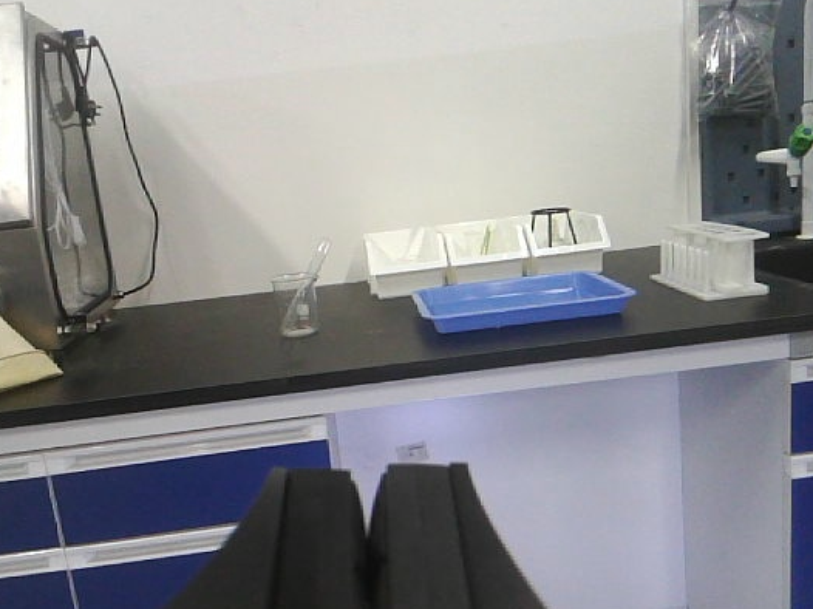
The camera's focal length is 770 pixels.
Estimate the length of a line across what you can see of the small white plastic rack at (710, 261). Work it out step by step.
Actual span ≈ 15.8 cm
Edge pixels: (662, 261), (753, 261)
Span in the image = 753 - 662 = 91 px
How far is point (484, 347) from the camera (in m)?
1.070
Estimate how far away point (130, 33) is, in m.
1.631
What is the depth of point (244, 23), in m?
1.634
